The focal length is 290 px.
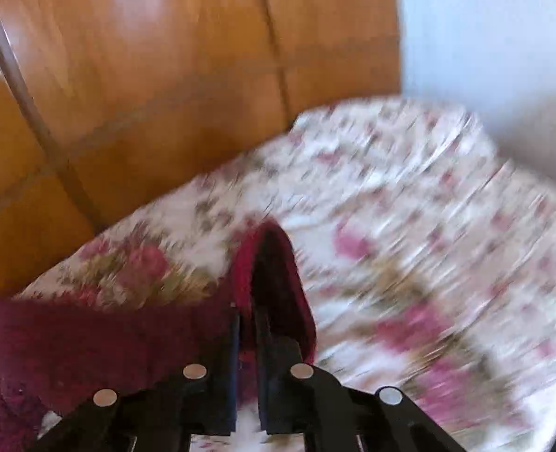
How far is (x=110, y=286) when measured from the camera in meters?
0.301

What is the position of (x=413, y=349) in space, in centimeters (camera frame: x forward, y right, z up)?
(20.9, 11.8, -10.1)

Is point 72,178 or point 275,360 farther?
point 72,178

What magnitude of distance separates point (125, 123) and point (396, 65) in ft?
2.053

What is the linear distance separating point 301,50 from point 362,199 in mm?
308

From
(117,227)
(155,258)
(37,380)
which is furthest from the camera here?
(117,227)

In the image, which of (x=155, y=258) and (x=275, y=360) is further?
(x=155, y=258)

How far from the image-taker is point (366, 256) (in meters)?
0.292

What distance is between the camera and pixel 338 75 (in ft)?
1.736

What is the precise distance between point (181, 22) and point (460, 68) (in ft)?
1.928

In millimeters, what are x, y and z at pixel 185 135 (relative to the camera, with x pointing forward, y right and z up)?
(433, -146, 148)

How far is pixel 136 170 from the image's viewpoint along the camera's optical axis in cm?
41.5

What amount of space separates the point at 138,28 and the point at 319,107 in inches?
14.54

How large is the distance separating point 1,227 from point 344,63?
707 mm

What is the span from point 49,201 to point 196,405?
44.6cm

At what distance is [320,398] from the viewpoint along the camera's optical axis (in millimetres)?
64

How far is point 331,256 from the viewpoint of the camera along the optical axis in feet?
0.980

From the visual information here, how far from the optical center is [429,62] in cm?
56.0

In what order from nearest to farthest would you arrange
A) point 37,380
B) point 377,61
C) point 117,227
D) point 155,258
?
1. point 37,380
2. point 155,258
3. point 117,227
4. point 377,61

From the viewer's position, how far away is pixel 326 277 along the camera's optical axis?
0.924ft

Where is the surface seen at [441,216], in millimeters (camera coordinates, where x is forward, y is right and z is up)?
(316, 203, 15)

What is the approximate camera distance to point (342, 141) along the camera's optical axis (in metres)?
0.434

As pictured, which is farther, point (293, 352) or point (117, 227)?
point (117, 227)
